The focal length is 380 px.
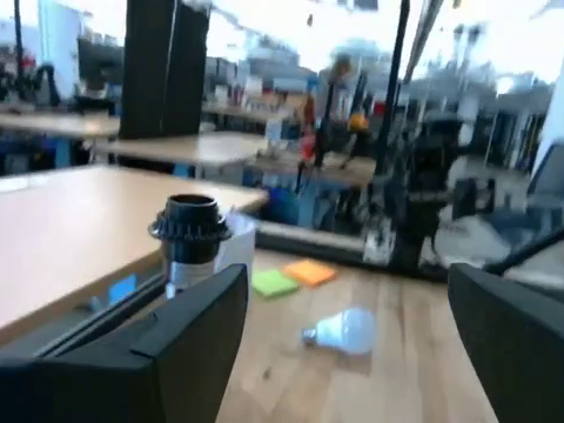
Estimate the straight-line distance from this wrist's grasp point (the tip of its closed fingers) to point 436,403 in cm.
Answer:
37.9

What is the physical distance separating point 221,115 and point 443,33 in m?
2.929

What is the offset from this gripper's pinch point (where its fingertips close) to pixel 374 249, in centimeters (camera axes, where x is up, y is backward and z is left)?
(-6.2, -69.2, -17.8)

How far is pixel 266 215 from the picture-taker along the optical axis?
2.741m

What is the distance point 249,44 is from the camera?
5016 millimetres

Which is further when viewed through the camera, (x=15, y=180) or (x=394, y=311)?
(x=15, y=180)

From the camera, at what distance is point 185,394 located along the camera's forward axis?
0.227 feet

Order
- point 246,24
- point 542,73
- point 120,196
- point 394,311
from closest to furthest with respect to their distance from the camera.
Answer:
point 394,311 < point 120,196 < point 542,73 < point 246,24

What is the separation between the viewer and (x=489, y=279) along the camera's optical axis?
0.286ft

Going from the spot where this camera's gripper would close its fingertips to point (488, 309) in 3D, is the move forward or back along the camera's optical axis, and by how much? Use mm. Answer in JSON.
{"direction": "back", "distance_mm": 26}

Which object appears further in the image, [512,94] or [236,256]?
[512,94]

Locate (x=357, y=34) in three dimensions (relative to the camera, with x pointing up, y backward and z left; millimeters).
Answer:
(2091, -4434, -902)

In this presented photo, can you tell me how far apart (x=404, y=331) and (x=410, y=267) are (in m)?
0.221

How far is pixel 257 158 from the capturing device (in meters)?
2.517

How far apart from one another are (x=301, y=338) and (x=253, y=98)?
4995 millimetres

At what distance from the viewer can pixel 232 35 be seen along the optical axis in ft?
16.653

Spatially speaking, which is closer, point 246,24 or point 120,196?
point 120,196

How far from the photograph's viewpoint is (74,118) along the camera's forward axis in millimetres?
3287

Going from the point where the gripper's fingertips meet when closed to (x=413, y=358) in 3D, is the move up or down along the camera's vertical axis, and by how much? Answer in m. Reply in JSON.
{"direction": "down", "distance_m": 0.171}

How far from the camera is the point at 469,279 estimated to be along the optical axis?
0.091 meters

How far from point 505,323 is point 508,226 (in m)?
3.030

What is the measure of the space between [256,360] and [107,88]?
13.285 ft

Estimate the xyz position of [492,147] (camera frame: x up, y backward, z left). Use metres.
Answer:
(0.728, -4.097, -2.395)

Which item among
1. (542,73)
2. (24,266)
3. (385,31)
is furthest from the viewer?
(385,31)

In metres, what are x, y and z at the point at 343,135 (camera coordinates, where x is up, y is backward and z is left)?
(0.586, -2.921, -0.483)

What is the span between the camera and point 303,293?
633 millimetres

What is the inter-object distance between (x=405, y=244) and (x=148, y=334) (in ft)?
2.352
